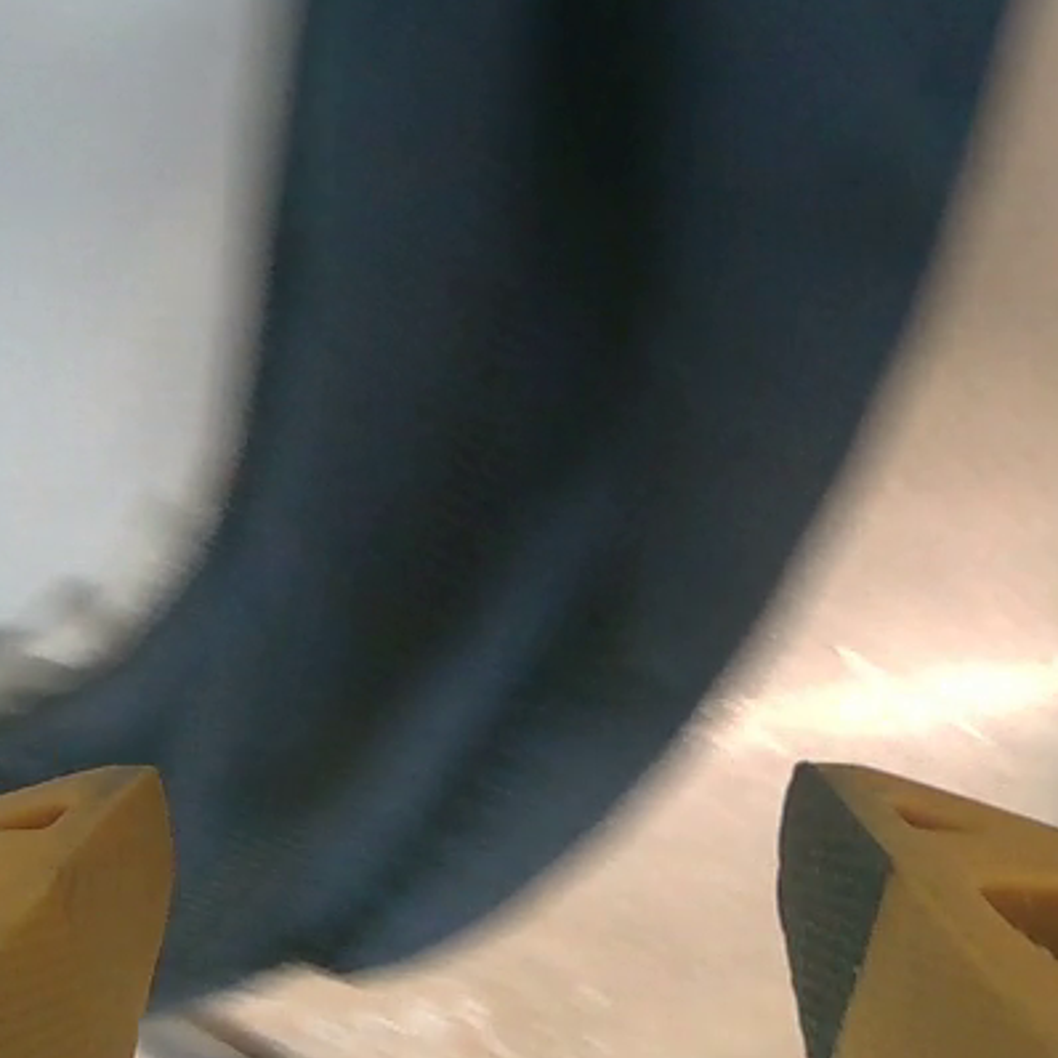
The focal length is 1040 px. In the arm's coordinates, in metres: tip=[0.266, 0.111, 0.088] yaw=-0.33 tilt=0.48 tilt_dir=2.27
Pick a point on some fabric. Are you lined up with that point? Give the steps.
Fabric: at (641, 65)
Where the gripper would land: (669, 601)
Error right in the image: about -0.002 m
Error up in the image: about 0.072 m
Image right, in the arm's axes = (cos(yaw), sin(yaw)) = (cos(-0.33), sin(-0.33)) = (0.946, -0.324)
Image up, in the arm's axes = (-sin(yaw), cos(yaw)) = (0.324, 0.946)
Move = error right * image right + error up * image up = -0.002 * (0.946, -0.324) + 0.072 * (0.324, 0.946) = (0.021, 0.069) m
Goal = tip + move = (0.266, 0.111) + (0.021, 0.069) = (0.287, 0.180) m
Distance to move = sqrt(0.021^2 + 0.069^2) = 0.072 m
Lined up (within 0.02 m)? 0.072 >= 0.02, so no
